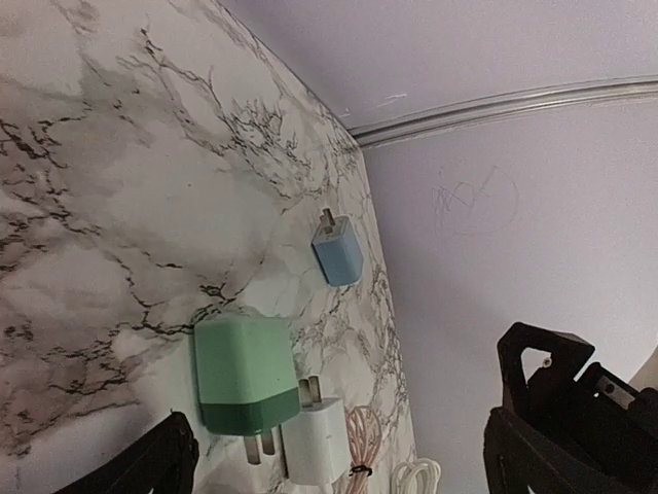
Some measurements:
The estimated depth of the blue cube socket at column 334, row 242 from the camera is 0.26 m.
